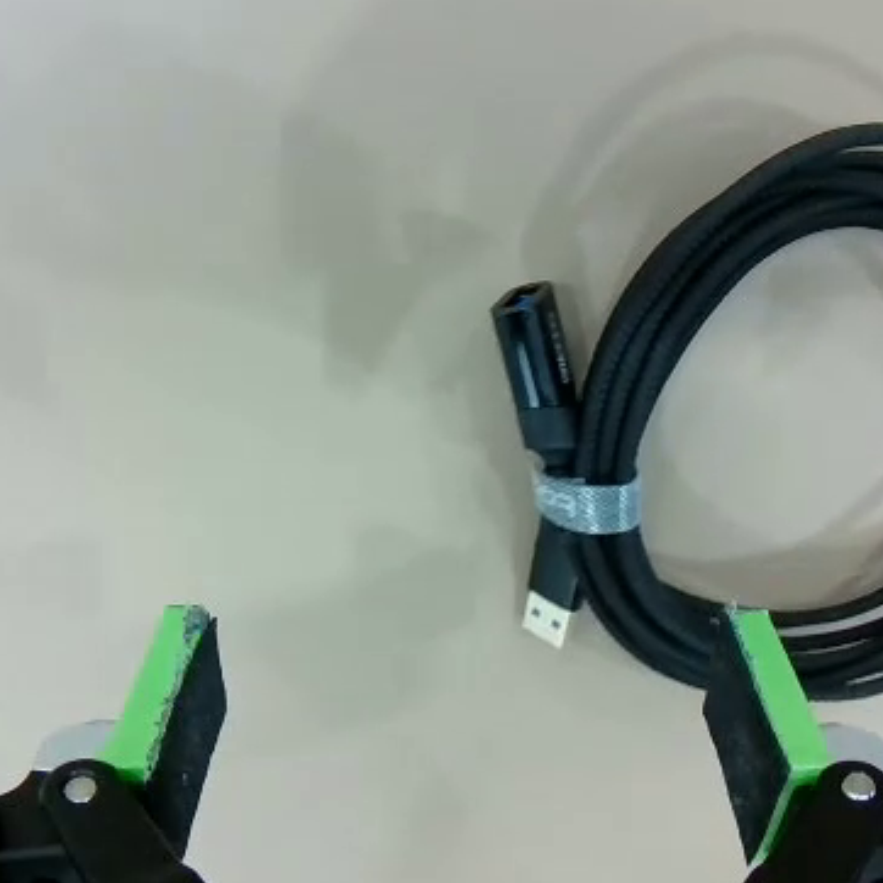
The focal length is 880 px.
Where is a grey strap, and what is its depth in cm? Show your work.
Position in the image: (579, 508)
Edges: (535, 501), (640, 508)
Apparent span = √((640 − 535)² + (508 − 501)²) = 105 px
Actual span ≈ 2.2 cm
Depth = focal length × actual span / apparent span = 880 × 2.2 / 105 = 18.4 cm
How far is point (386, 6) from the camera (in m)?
0.16
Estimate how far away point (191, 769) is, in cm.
11.0
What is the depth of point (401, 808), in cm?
23.4
